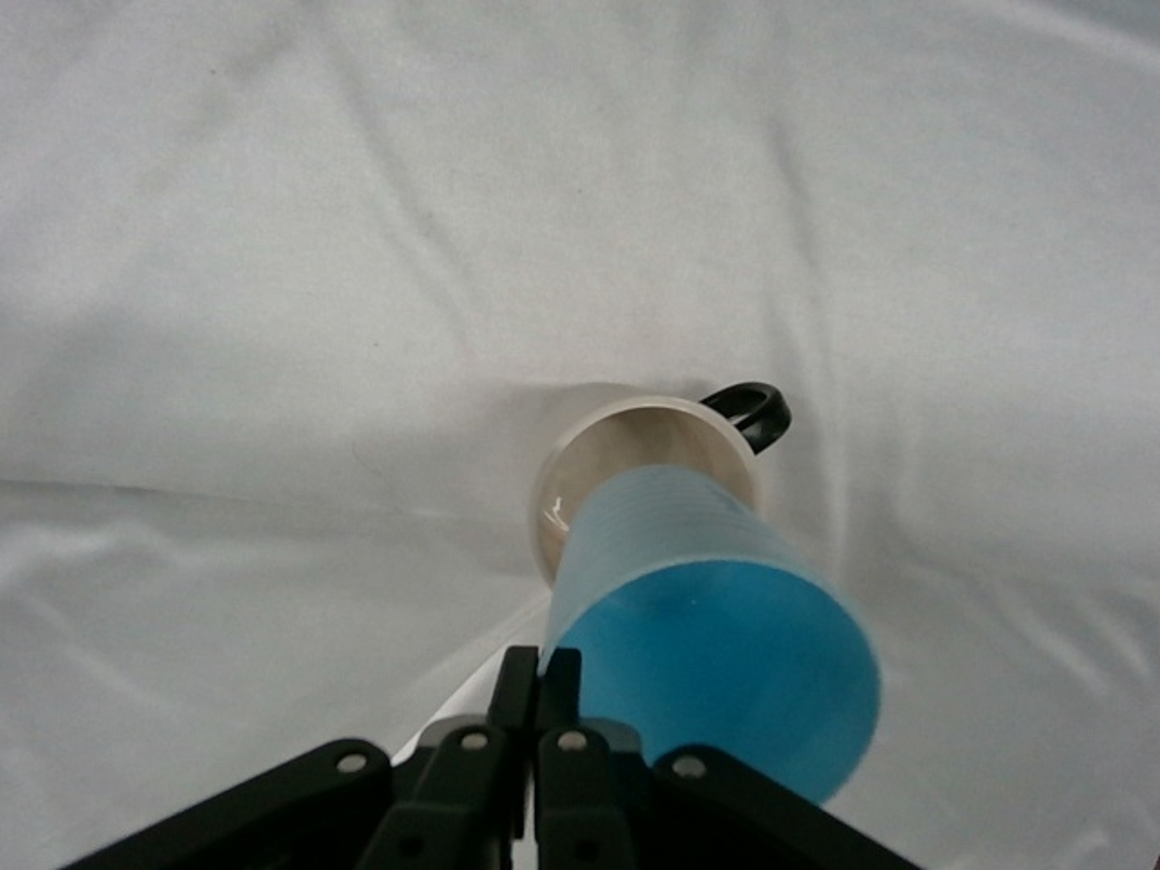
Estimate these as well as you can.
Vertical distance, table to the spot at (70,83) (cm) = 0
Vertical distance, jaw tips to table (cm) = 19
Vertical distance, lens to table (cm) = 34
